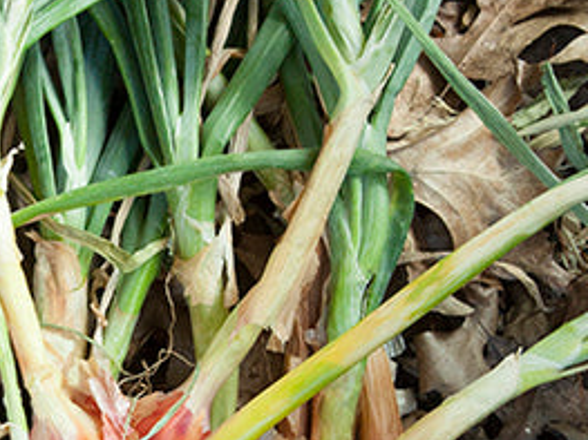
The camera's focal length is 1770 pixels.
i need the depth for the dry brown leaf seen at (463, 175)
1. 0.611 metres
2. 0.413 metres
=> 1. 0.611 metres
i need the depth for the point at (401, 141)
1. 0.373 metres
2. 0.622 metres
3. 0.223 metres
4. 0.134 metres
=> 2. 0.622 metres
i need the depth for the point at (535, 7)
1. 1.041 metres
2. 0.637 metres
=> 2. 0.637 metres
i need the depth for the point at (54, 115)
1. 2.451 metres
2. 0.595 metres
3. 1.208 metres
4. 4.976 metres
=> 2. 0.595 metres
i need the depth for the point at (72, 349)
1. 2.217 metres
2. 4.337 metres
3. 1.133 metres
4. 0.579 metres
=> 4. 0.579 metres
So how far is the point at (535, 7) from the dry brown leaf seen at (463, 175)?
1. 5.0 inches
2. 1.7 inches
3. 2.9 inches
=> 3. 2.9 inches
